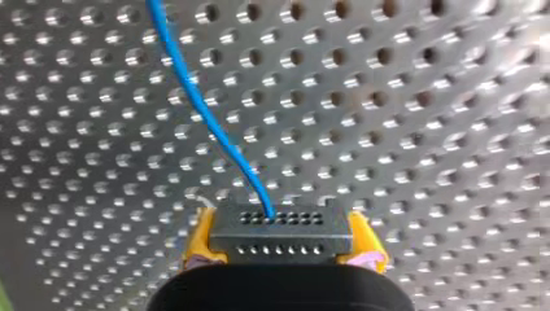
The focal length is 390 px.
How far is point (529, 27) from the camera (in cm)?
15.5
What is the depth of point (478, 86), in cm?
17.1
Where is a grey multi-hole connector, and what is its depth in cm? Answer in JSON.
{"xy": [304, 236], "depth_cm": 10.2}
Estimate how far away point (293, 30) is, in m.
0.174
